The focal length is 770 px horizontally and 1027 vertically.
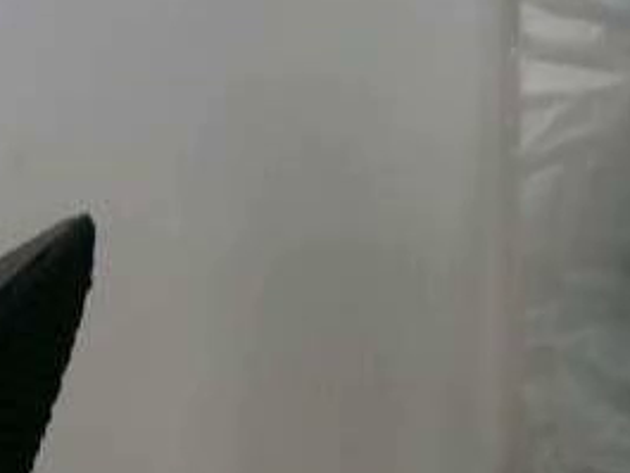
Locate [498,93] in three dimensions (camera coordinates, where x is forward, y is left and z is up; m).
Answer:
(0.470, -0.113, 0.065)

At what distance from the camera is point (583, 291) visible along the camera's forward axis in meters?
0.461

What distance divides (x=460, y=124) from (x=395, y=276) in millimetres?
82

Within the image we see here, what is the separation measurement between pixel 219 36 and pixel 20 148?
131mm

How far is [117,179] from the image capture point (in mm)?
474

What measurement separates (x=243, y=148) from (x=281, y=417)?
135 millimetres

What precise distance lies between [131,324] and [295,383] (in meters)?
0.108

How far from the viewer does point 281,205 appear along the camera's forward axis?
480mm

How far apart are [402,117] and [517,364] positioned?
0.134 metres

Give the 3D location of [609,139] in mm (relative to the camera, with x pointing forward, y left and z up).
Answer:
(444, -173, 42)

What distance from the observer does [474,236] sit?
487 mm

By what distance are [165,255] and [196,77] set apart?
0.281 ft

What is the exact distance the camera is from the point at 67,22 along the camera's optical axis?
456mm

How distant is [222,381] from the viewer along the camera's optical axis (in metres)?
0.500

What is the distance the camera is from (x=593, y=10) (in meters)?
0.433

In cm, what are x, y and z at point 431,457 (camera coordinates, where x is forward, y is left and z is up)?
(51.4, -7.9, -11.1)

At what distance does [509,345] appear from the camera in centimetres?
48.7

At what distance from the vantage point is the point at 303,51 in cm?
46.3
